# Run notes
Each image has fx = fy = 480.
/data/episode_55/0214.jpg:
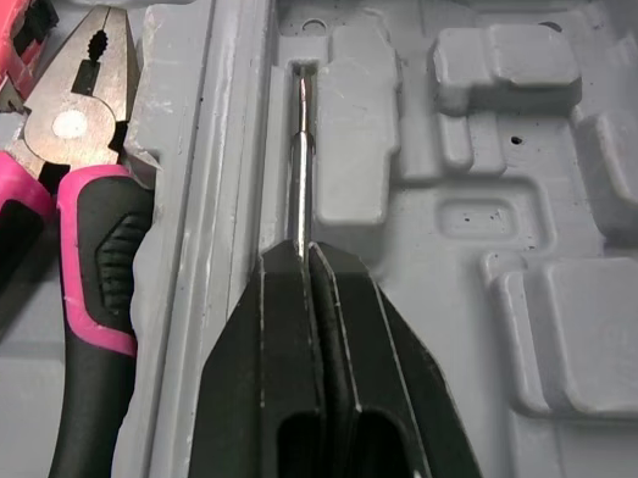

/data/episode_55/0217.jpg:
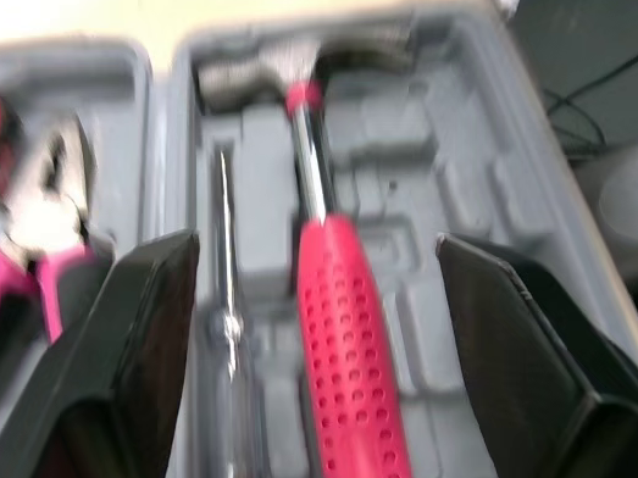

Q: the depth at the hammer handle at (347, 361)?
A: About 11.2 centimetres.
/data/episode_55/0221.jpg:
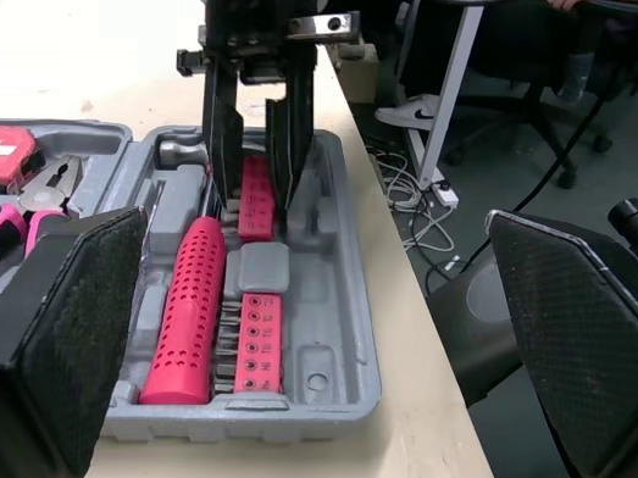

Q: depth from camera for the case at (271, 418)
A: About 15.1 centimetres.
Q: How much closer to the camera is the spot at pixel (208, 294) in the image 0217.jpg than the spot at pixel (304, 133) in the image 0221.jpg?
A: 9.8 centimetres.
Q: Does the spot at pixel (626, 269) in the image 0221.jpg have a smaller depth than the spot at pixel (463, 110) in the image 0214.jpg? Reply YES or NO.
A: YES.
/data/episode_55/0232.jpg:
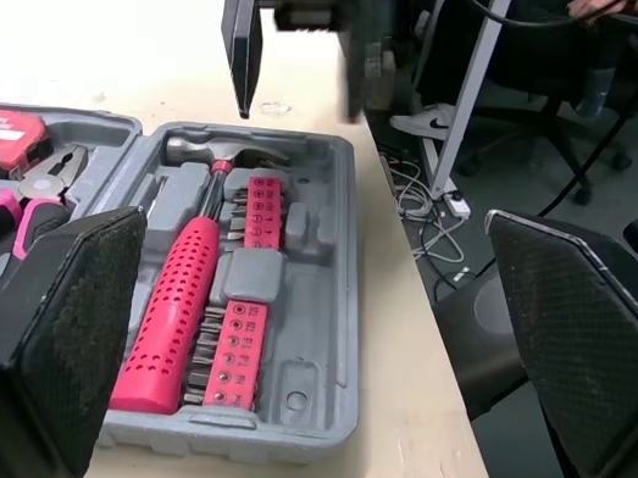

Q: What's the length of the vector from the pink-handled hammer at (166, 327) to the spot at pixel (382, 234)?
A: About 13.2 centimetres.
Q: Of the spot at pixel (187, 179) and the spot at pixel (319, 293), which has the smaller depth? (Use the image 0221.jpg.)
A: The spot at pixel (319, 293).
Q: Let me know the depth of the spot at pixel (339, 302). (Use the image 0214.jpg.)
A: About 7.3 centimetres.
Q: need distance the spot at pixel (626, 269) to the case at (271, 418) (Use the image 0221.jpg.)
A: About 11.4 centimetres.
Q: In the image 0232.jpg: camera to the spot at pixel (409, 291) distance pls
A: About 22.6 centimetres.
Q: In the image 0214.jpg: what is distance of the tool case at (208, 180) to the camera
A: About 10.4 centimetres.
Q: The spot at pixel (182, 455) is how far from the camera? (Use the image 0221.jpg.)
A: About 16.2 centimetres.
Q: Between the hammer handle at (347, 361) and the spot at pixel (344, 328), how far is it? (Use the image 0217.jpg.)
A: About 0.8 centimetres.
